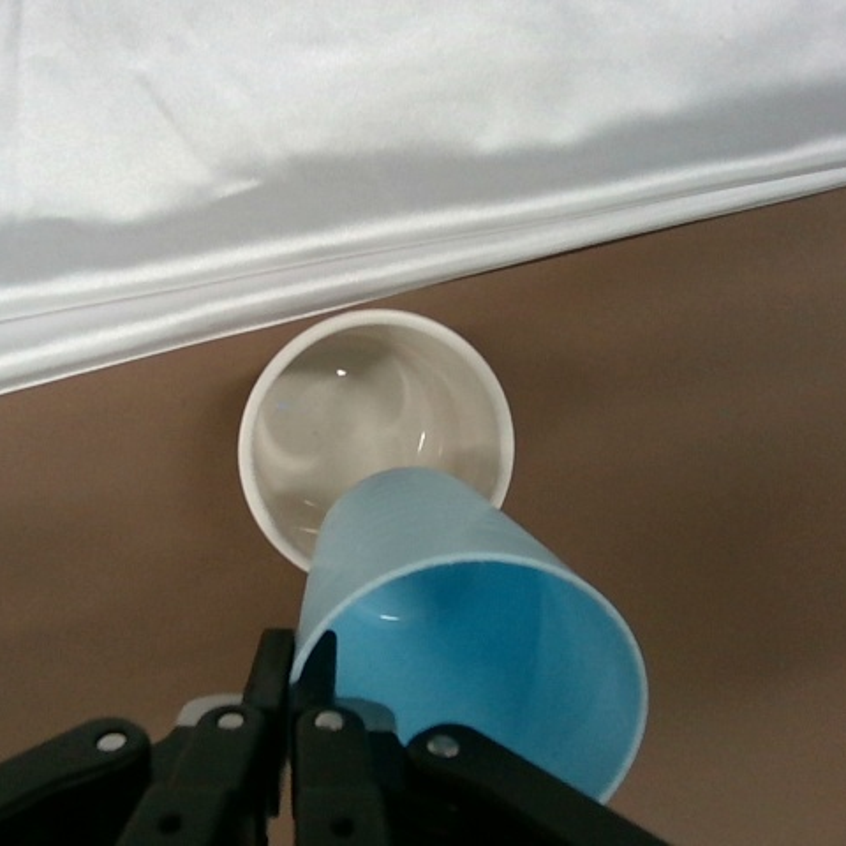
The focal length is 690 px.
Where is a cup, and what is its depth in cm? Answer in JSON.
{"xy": [372, 392], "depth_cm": 30.7}
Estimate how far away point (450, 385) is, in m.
0.29
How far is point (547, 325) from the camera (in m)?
0.32
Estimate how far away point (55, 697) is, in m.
0.30
